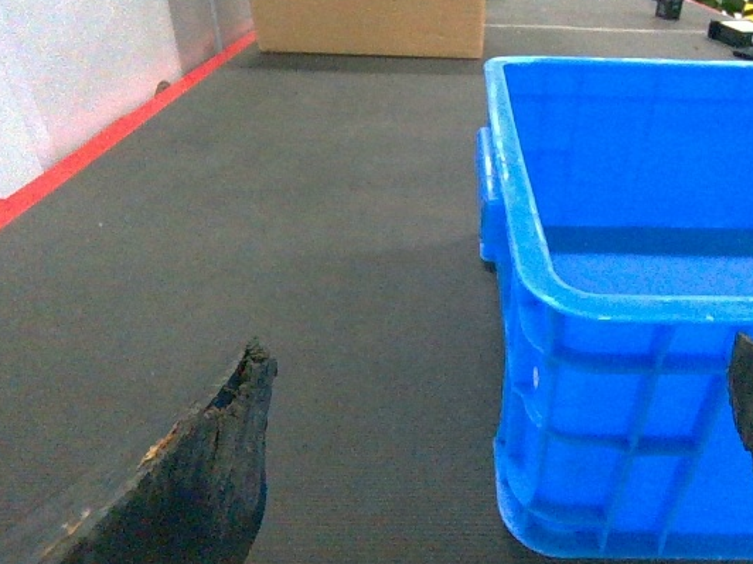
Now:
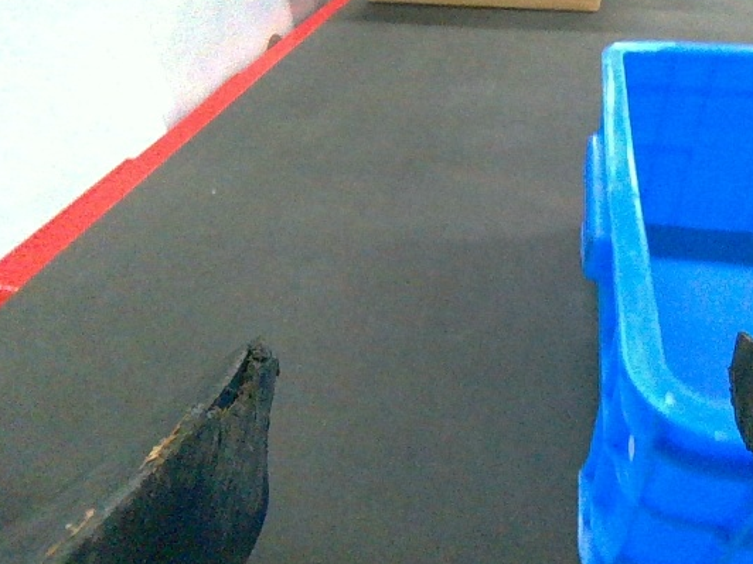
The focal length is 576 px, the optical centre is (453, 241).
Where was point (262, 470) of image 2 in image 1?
on the gripper
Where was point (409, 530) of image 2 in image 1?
[330, 516]
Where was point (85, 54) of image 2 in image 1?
out of view
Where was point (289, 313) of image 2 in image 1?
[190, 330]
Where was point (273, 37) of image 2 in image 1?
[162, 84]
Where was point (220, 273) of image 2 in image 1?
[111, 299]
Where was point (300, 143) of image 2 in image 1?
[195, 177]
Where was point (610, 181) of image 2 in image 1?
[498, 152]
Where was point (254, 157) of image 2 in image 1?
[144, 191]
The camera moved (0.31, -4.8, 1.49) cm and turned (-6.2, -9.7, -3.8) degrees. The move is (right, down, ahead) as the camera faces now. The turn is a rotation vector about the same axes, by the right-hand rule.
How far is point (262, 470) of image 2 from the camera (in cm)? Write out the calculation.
In image 1: it moves with the camera, so can't triangulate
Estimated depth: about 9.2 cm
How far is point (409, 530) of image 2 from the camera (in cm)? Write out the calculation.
In image 1: (330, 516)
Lens distortion: small
Corrected for the turn = (330, 516) rotated by (6.2, 9.7, 3.8) degrees = (418, 433)
Disparity in y = 433 - 530 = -97 px
Pixels from centre = 433 - 241 = 192 px
Depth = (focal length * move down - pixels from centre * move ahead) / disparity = (576 * (-4.8) - 192 * 1.49) / (-97) = (-2764.8 - 286.08) / (-97) = -3050.88 / (-97) = 31.5 cm
